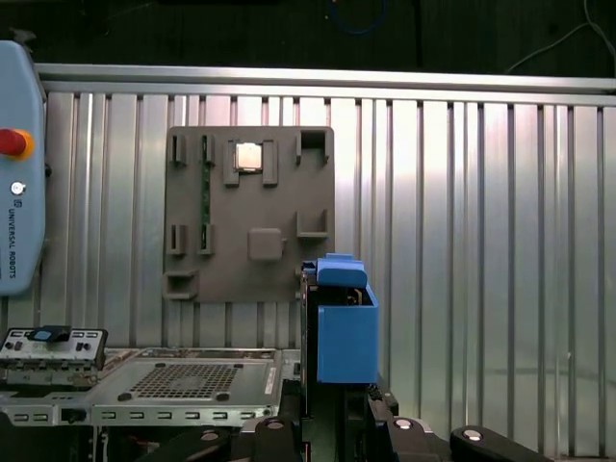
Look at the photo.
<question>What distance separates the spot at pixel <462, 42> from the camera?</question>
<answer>1.3m.</answer>
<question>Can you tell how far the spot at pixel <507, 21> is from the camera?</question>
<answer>1.3m.</answer>
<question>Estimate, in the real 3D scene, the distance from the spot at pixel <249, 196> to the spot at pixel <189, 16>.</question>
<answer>1.1m.</answer>
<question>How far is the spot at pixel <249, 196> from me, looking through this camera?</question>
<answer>0.5m.</answer>
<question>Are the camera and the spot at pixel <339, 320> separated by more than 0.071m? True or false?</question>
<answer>True.</answer>
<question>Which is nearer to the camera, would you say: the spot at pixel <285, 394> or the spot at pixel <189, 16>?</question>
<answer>The spot at pixel <285, 394>.</answer>
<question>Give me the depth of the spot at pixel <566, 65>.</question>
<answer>1.3m.</answer>
